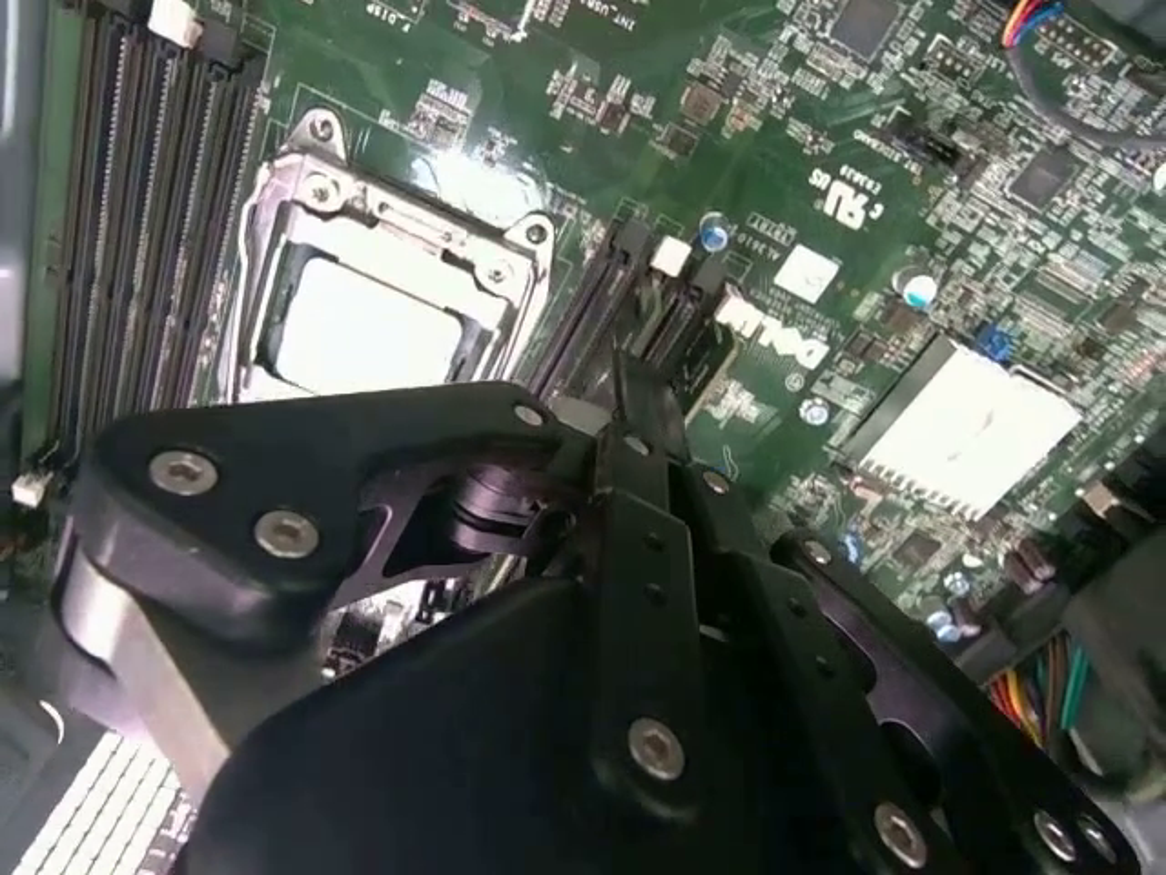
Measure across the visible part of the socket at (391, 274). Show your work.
True size ≈ 7.9 cm
Edges: (243, 254), (548, 296)
Apparent size = √((548 − 243)² + (296 − 254)²) = 308 px
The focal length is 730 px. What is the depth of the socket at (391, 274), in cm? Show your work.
Distance from the camera = focal length × true size / apparent size = 730 × 7.9 / 308 = 18.7 cm
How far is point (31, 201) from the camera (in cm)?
18.1
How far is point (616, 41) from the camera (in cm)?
15.8
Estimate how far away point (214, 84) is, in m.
0.164
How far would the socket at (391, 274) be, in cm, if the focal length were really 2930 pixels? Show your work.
Distance from the camera = focal length × true size / apparent size = 2930 × 7.9 / 308 = 75.2 cm
